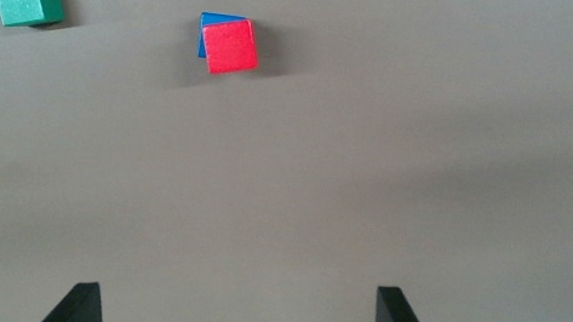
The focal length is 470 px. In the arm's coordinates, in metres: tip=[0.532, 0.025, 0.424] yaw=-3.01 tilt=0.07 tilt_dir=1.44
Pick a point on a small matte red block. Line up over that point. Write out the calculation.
Small matte red block: at (229, 41)
Spot straight below the gripper: (268, 111)
Gap right in the picture ~ -0.035 m
Gap up in the picture ~ 0.086 m
Picture right, in the arm's axes = (cos(yaw), sin(yaw)) = (cos(-3.01), sin(-3.01)) = (-0.991, -0.131)
Picture up, in the arm's axes = (-sin(yaw), cos(yaw)) = (0.131, -0.991)
Move = gap right * picture right + gap up * picture up = -0.035 * (-0.991, -0.131) + 0.086 * (0.131, -0.991) = (0.046, -0.081) m
Target = tip + move = (0.532, 0.025) + (0.046, -0.081) = (0.578, -0.056) m
Length of the move = sqrt(0.046**2 + (-0.081)**2) = 0.093 m
Lined up already (within 0.02 m)? 0.093 >= 0.02, so no
